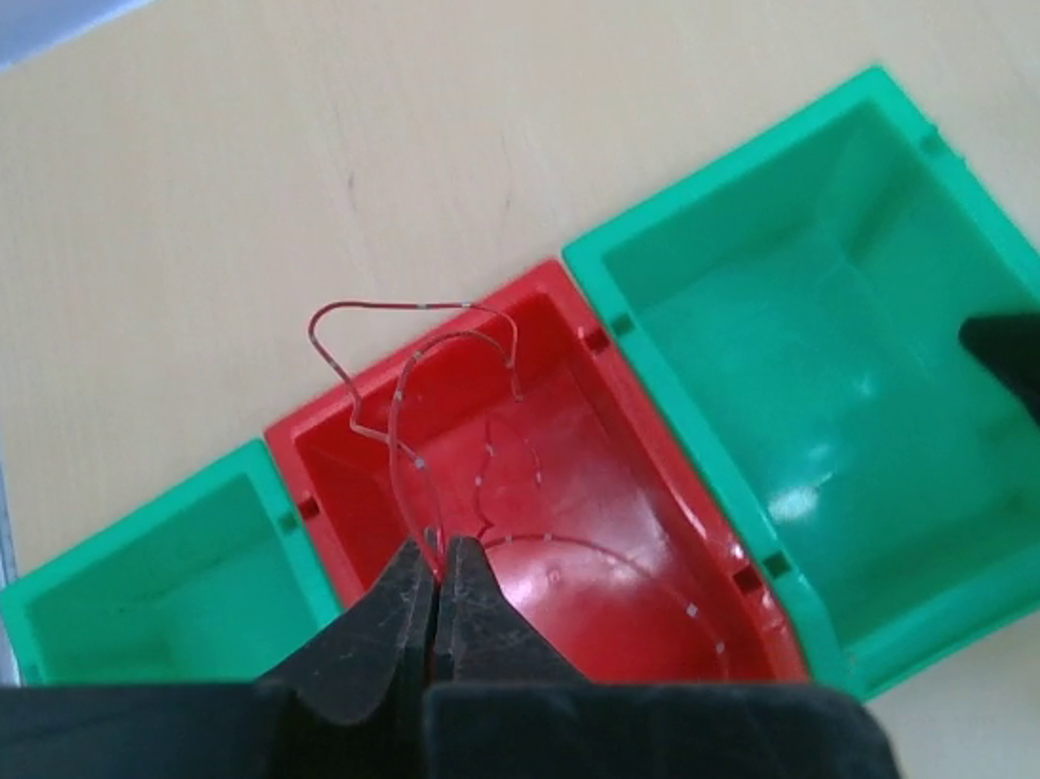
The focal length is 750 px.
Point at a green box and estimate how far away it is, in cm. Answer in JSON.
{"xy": [784, 295], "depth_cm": 31.0}
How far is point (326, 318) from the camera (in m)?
0.354
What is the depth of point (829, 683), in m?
0.218
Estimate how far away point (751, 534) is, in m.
0.224
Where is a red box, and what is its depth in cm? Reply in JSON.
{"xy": [624, 561], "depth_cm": 30.4}
